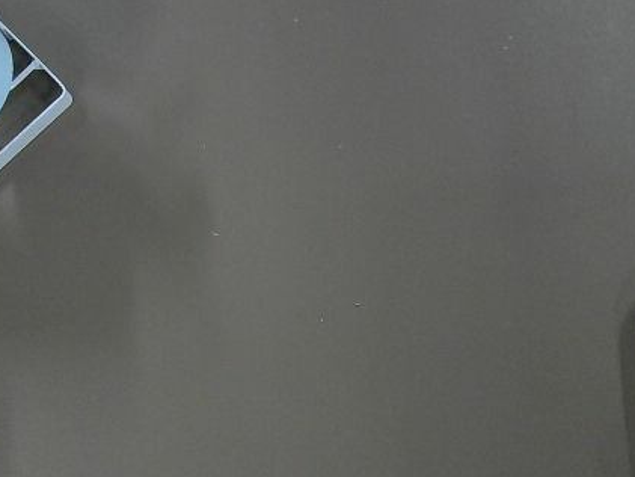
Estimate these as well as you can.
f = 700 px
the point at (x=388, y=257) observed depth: 393 mm
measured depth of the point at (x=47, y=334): 372 mm
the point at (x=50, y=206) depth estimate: 385 mm
